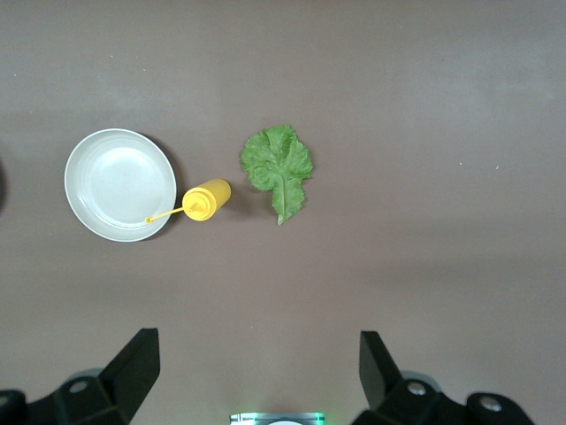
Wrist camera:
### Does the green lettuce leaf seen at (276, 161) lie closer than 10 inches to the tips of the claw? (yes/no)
no

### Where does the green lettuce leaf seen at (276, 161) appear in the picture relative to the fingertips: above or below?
above

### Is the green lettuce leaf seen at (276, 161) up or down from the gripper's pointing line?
up

